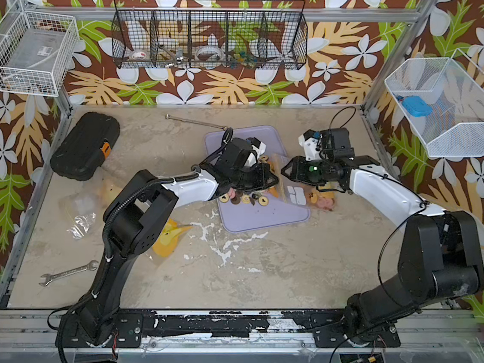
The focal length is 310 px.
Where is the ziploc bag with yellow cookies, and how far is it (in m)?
(75, 207), 0.926 m
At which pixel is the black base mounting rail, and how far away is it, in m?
(328, 328), 0.742 m
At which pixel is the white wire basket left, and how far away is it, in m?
(30, 53), 0.870 m
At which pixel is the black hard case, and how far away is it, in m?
(89, 142), 1.038 m
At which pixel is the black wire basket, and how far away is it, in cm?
(254, 34), 98.8 cm
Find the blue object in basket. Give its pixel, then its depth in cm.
(415, 105), 86.5 cm
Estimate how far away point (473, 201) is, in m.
0.78
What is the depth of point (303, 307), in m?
0.79
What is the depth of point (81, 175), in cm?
98.8
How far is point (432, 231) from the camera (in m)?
0.46
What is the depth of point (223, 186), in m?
0.74
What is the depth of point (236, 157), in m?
0.76
